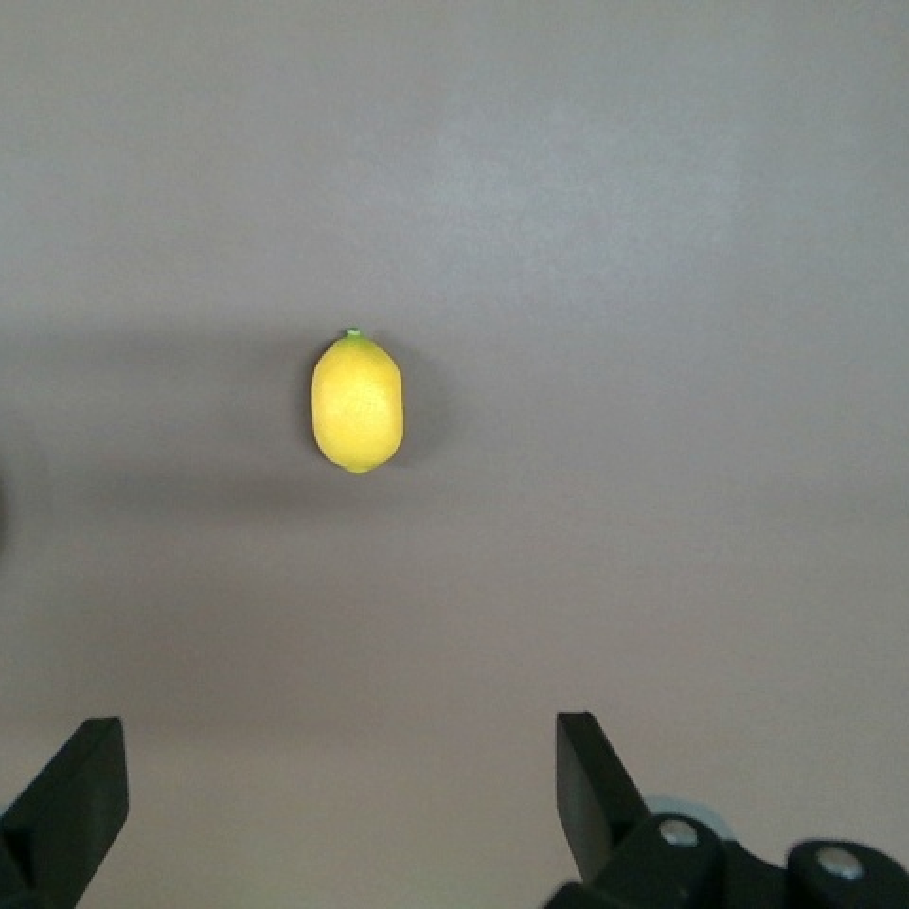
[request] Planning a pinch grasp: is the lemon narrower than the 3 cm finger gap? Yes or no?
[reply] No.
[request] Give the depth of the lemon relative to the camera.
[reply] ~45.7 cm.
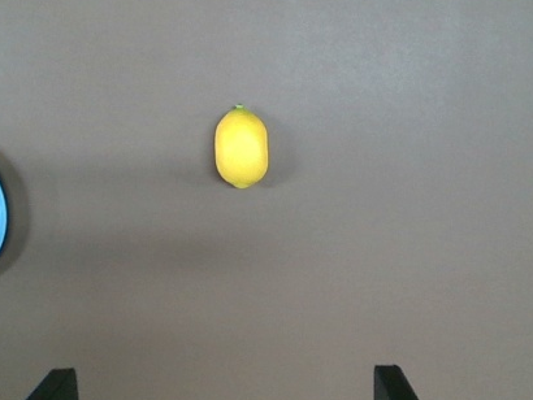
[request] Planning a pinch grasp: is the yellow lemon narrower than the 10 cm finger gap? Yes or no?
[reply] Yes.
[request] Give the depth of the yellow lemon relative to the camera.
[reply] ~54.3 cm.
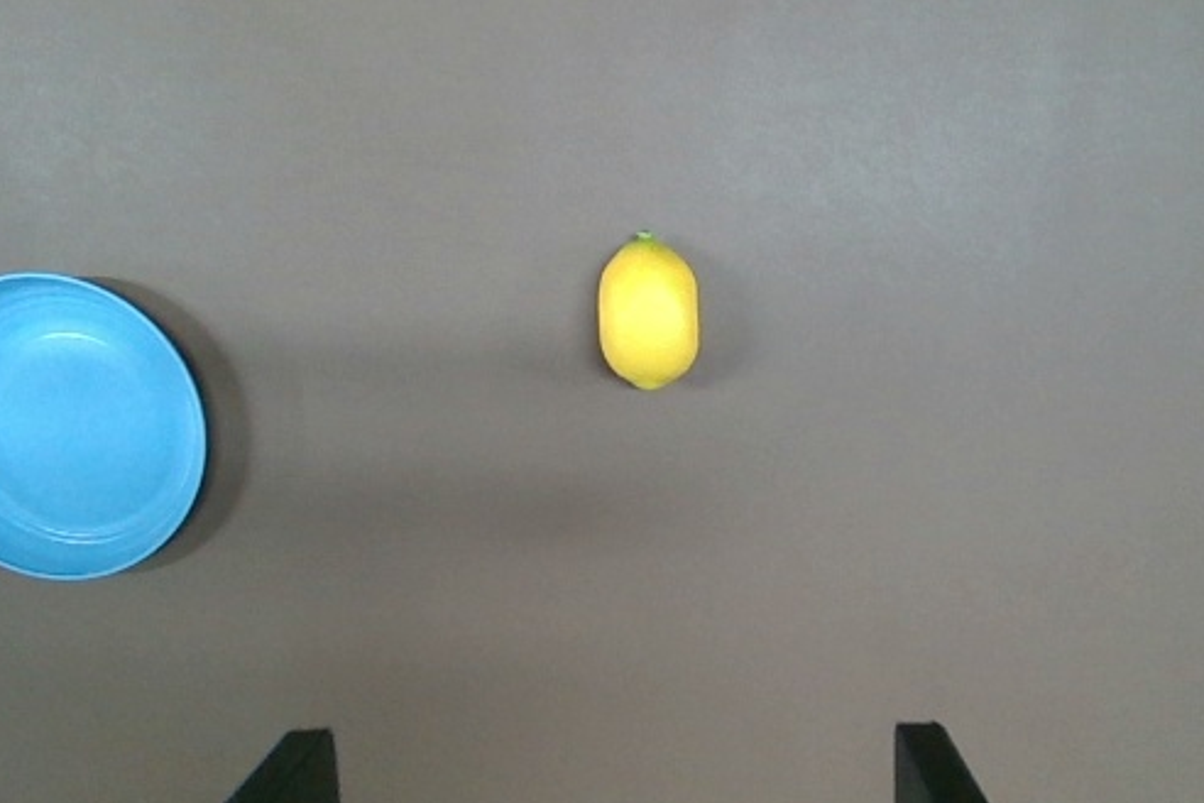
[request] Give the depth of the yellow lemon relative to the camera.
[reply] ~54.3 cm.
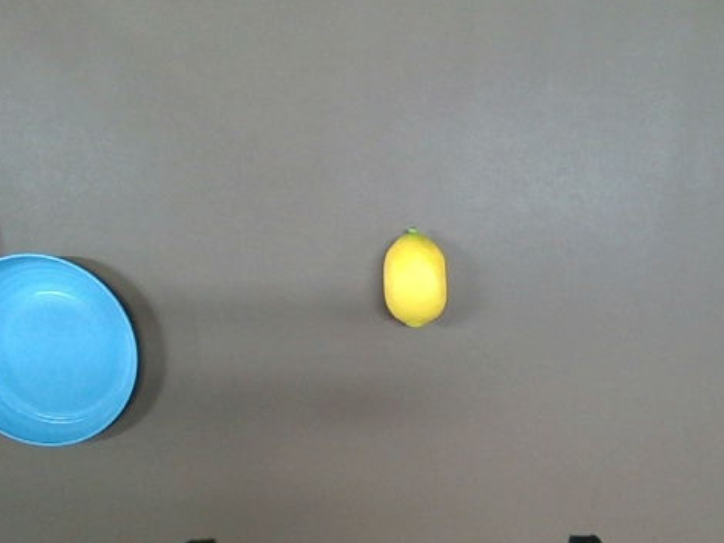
[request] Give the depth of the blue plate at (40, 350) relative to the camera.
[reply] ~60.9 cm.
